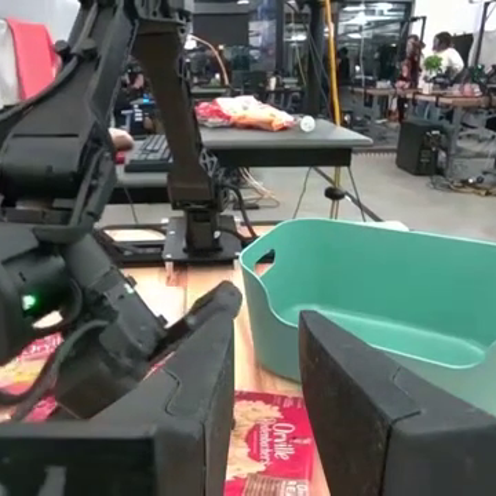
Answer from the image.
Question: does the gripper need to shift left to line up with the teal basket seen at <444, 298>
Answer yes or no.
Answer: No.

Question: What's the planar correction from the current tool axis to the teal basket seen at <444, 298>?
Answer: It's 23.0 centimeters to the right and 16.7 centimeters down in the gripper's frame.

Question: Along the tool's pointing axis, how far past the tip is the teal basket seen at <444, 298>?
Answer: Close to 34.8 centimeters.

